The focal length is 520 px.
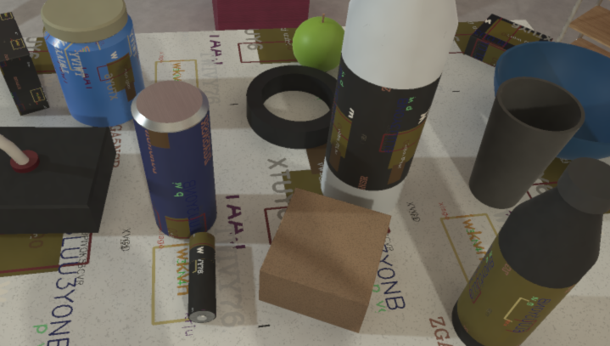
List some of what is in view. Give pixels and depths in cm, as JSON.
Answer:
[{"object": "box", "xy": [15, 63], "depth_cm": 48.8}, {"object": "jar", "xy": [93, 54], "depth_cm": 45.7}, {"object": "bowl", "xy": [597, 90], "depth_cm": 58.4}]

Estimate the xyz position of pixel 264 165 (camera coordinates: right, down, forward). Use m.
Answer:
(-0.040, -0.007, 0.510)

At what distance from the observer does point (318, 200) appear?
42.7cm

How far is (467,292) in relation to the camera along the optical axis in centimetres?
38.5

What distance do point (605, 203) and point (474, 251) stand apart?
7.54 inches

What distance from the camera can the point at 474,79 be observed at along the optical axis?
628 mm

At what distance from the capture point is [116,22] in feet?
1.499

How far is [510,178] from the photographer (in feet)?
1.506

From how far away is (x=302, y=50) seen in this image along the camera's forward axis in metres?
0.580

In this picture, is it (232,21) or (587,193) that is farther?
(232,21)

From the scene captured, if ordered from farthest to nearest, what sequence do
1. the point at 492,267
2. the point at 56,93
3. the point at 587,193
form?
the point at 56,93 > the point at 492,267 > the point at 587,193

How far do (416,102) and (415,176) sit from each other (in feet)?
0.495

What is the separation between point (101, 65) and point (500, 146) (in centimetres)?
35.6

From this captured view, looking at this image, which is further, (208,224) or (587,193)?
(208,224)

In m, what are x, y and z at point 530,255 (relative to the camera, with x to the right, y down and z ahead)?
(0.133, 0.049, 0.311)

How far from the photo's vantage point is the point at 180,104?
36.0 centimetres

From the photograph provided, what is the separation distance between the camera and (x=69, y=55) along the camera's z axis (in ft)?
1.495

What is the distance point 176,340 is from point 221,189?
148 mm
